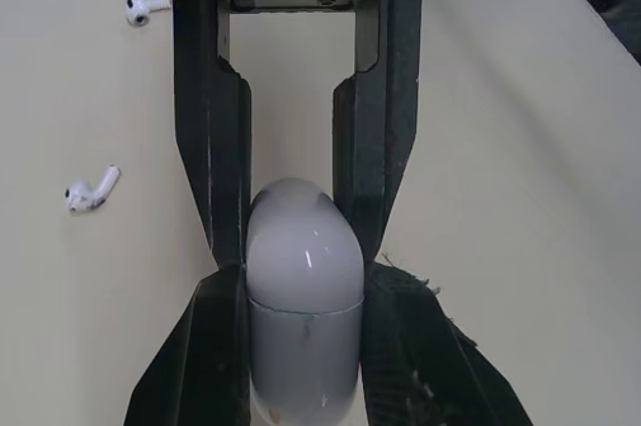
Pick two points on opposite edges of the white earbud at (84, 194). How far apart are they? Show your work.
Real span ≈ 2.7 cm
Edges: (66, 203), (117, 180)
Apparent span = sqrt((117 - 66)^2 + (203 - 180)^2) = 56 px
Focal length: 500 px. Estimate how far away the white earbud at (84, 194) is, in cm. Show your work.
Depth = focal length * real span / apparent span = 500 * 2.7 / 56 = 24.1 cm
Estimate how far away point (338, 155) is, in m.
0.107
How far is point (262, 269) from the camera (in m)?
0.083
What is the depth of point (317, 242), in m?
0.082
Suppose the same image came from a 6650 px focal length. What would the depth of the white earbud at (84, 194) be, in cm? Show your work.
Depth = focal length * real span / apparent span = 6650 * 2.7 / 56 = 320.6 cm
